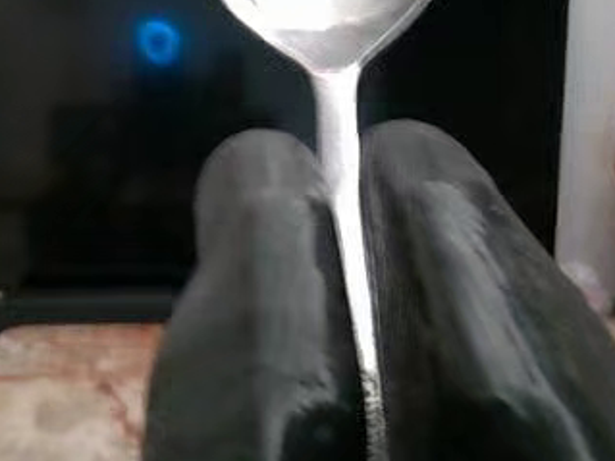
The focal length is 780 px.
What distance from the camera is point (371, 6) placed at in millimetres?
113

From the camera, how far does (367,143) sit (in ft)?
0.314

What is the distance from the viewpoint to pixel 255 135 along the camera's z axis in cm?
9.0

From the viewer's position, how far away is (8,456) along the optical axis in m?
0.566

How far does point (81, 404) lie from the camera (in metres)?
0.660

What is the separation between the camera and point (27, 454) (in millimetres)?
569
